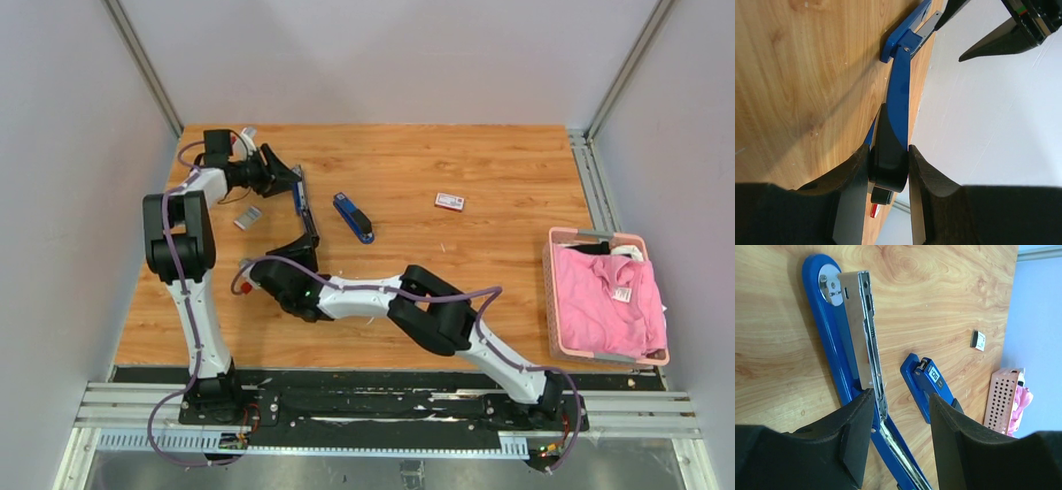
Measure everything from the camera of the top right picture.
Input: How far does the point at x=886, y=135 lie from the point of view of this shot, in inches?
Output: Depth: 5.5 inches.
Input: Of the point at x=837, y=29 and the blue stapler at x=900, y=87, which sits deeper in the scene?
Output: The blue stapler at x=900, y=87 is further.
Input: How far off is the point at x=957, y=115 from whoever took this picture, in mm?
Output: I'd estimate 584 millimetres.
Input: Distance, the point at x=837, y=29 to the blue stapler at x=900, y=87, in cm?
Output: Roughly 6.7 centimetres.
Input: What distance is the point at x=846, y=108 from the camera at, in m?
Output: Depth: 0.194 metres.
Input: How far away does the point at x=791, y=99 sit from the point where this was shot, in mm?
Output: I'd say 124 millimetres.
